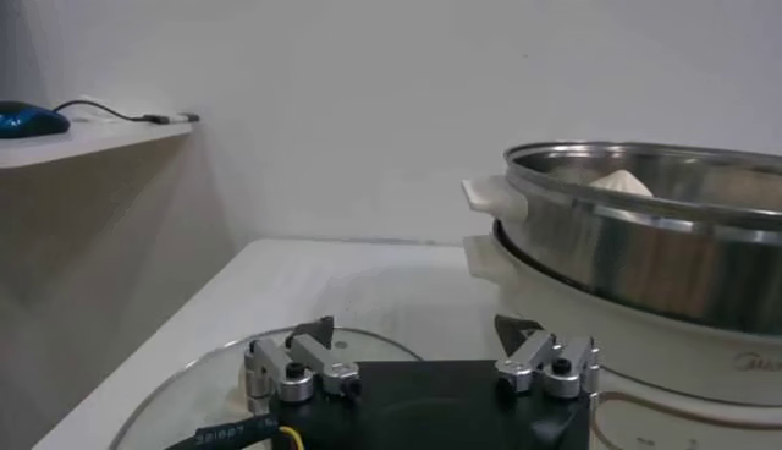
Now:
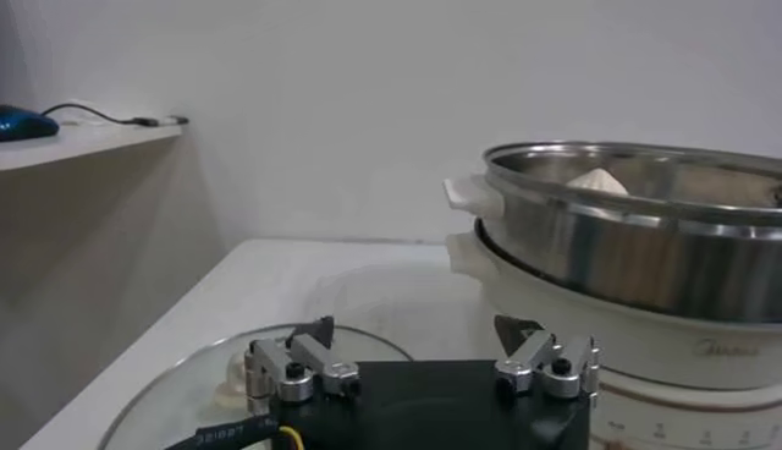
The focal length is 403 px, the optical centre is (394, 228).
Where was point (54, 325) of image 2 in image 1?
[64, 323]
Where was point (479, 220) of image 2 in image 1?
[498, 222]
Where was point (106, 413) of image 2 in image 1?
[115, 416]
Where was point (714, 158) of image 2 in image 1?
[742, 159]
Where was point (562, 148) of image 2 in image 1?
[585, 148]
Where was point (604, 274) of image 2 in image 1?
[633, 281]
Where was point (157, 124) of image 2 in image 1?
[167, 121]
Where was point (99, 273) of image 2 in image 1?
[109, 271]
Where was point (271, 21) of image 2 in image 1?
[283, 18]
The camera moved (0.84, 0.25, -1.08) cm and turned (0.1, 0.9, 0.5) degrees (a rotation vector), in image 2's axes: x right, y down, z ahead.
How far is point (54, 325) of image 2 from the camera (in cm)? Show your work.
In image 1: (64, 323)
Lens distortion: small
Without the rotation = (64, 323) rotated by (-0.1, -0.9, -0.5) degrees = (54, 328)
Parallax in y = 328 − 325 = 3 px, too small to triangulate
Depth ≈ 85.0 cm
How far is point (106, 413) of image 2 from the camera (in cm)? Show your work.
In image 1: (115, 416)
Lens distortion: small
Without the rotation = (115, 416) rotated by (-0.1, -0.9, -0.5) degrees = (107, 421)
Parallax in y = 421 − 413 = 8 px, too small to triangulate
Depth ≈ 36.3 cm
